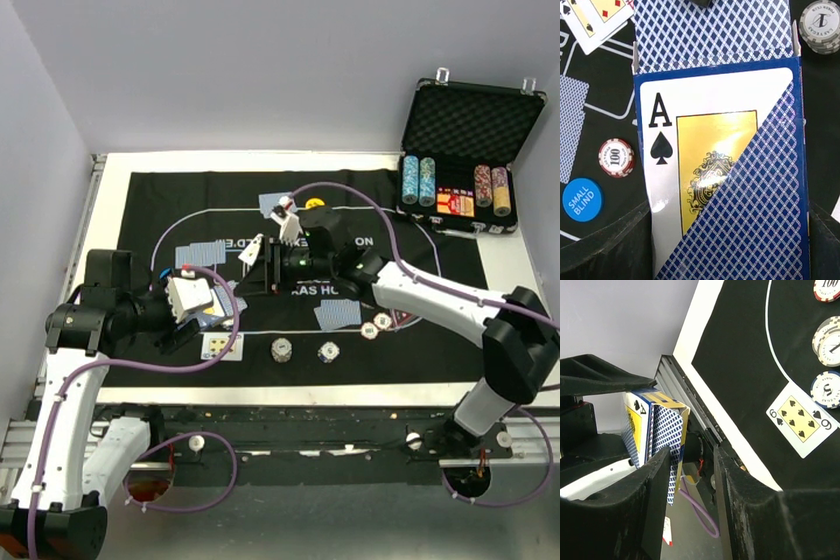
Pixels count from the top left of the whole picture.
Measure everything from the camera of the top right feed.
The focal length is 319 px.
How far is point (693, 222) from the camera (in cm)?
12.1
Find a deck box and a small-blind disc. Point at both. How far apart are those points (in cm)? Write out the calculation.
Deck box: pixel (728, 173), depth: about 11.9 cm
Small-blind disc: pixel (582, 199), depth: about 36.5 cm
Difference in the image plane: about 18.6 cm
Depth difference = 36.5 - 11.9 = 24.6 cm
Total distance = sqrt(difference in the image plane^2 + depth difference^2) = sqrt(18.6^2 + 24.6^2) = 30.8 cm
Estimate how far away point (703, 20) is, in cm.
12.5
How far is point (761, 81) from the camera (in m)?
0.12
